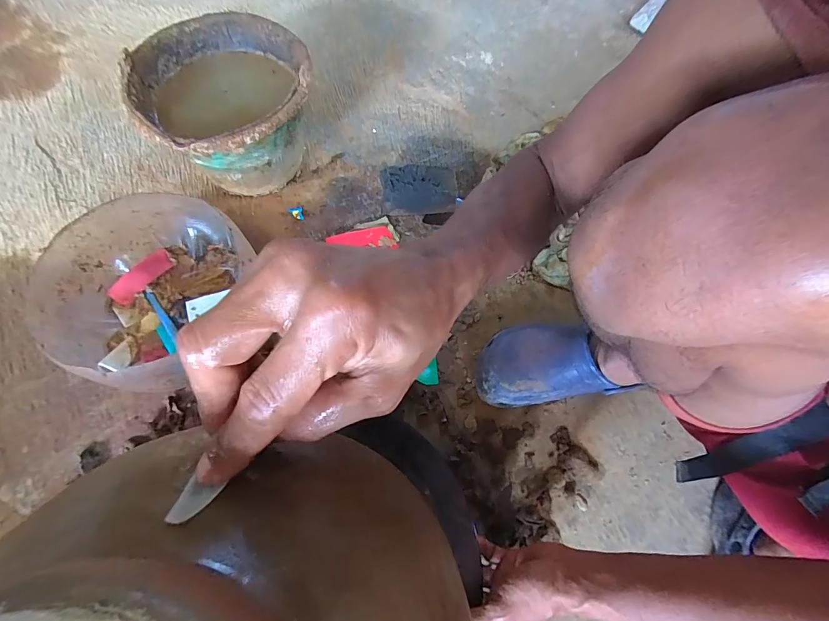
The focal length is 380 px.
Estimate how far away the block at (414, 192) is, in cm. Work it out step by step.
Endpoints: (382, 189), (457, 189)
True span ≈ 12.4 cm
Apparent span = 457 - 382 = 75 px
Depth = focal length · true span / apparent span = 380 · 12.4 / 75 = 62.8 cm
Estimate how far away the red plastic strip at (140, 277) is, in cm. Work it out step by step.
Endpoints: (113, 301), (168, 252)
True span ≈ 10.8 cm
Apparent span = √((168 - 113)² + (301 - 252)²) = 74 px
Depth = focal length · true span / apparent span = 380 · 10.8 / 74 = 55.5 cm
